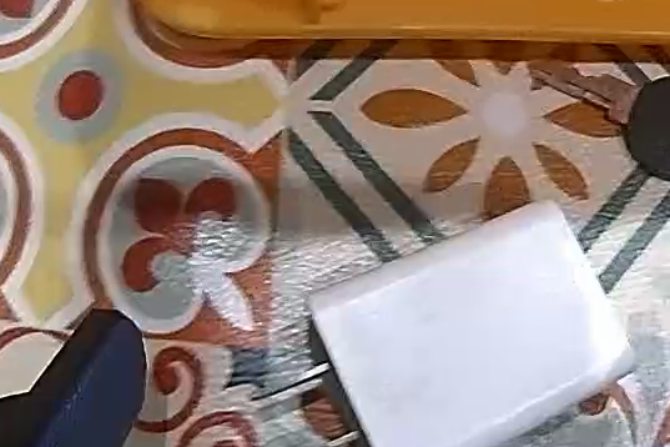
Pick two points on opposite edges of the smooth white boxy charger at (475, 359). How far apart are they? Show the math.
Physical span ≈ 3.5 cm
Opposite edges: (419, 250), (517, 439)
Span in the image = sqrt((517 - 419)^2 + (439 - 250)^2) = 213 px
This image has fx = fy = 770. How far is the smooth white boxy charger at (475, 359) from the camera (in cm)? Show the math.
Distance = focal length * physical span / span in the image = 770 * 3.5 / 213 = 12.7 cm
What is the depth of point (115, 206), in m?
0.15
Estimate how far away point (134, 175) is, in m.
0.15
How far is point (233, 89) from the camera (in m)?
0.16
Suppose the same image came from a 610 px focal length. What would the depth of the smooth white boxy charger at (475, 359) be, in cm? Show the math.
Distance = focal length * physical span / span in the image = 610 * 3.5 / 213 = 10.0 cm
